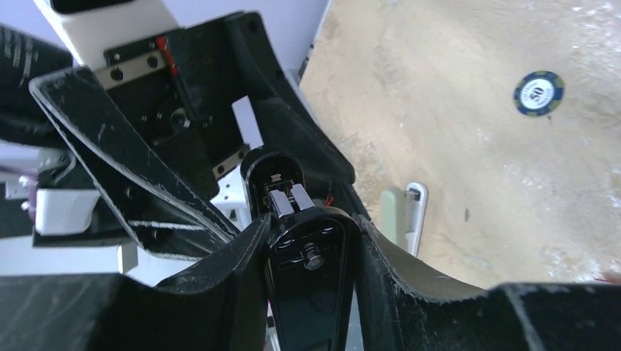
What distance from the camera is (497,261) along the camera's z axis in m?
0.32

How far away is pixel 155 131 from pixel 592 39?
1.073 ft

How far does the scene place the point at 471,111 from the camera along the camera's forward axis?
33.8 cm

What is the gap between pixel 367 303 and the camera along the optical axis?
0.333 feet

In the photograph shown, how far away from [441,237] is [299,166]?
0.28 meters

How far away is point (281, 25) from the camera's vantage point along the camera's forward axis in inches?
24.75

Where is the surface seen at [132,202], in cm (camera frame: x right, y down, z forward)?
(-9.5, 1.2, 16.2)

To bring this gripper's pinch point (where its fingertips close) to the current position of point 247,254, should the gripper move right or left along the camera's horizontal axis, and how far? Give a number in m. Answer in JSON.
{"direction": "left", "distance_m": 0.018}

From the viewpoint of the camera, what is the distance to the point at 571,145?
0.860 feet

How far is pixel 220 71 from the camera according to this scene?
19.3 cm

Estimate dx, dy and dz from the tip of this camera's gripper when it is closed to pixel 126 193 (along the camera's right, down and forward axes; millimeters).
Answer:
(-94, -19, 10)

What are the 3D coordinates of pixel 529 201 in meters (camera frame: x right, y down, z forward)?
(0.199, 0.020, 0.293)

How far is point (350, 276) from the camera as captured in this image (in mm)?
128

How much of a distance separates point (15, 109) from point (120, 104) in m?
0.07

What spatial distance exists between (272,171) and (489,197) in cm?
26.6

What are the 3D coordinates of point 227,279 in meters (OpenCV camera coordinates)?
(-0.020, 0.023, 0.072)

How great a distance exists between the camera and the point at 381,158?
466 millimetres

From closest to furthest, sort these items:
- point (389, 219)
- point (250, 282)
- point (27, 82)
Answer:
point (250, 282) < point (27, 82) < point (389, 219)

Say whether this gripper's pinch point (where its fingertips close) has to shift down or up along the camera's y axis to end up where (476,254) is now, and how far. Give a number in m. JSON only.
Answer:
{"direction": "down", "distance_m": 0.055}

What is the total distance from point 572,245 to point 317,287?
258 millimetres

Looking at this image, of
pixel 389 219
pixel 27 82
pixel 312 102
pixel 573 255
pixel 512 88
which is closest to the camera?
pixel 27 82

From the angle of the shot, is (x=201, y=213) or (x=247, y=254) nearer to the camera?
(x=247, y=254)

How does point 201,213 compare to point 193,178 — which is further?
point 193,178

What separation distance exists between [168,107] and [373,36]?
0.37 metres

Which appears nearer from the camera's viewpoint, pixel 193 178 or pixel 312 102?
pixel 193 178

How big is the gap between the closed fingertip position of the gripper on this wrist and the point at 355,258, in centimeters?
3.0

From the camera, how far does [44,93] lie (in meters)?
0.12
